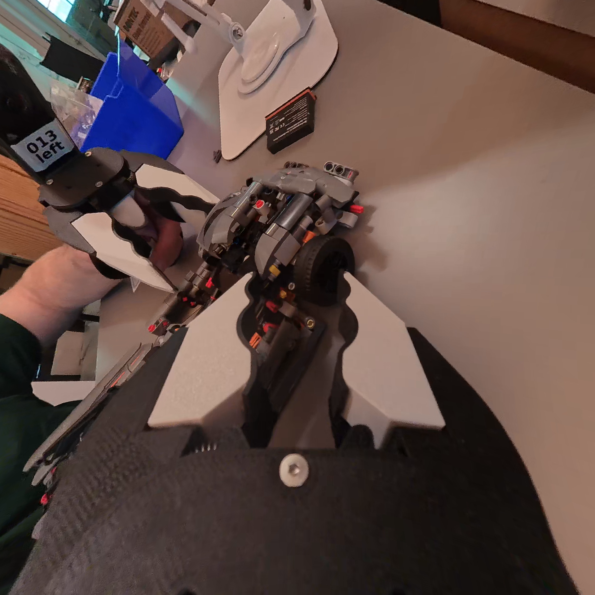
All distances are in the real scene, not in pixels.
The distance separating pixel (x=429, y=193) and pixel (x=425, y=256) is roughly 42 millimetres.
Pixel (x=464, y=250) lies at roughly 136 millimetres from the camera.
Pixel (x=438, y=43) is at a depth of 175 millimetres.
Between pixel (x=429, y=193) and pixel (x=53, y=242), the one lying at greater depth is pixel (x=53, y=242).
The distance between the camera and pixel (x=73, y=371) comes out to 2288 millimetres.
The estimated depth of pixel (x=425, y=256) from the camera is 147 millimetres.
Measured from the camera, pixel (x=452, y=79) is 163 millimetres away.
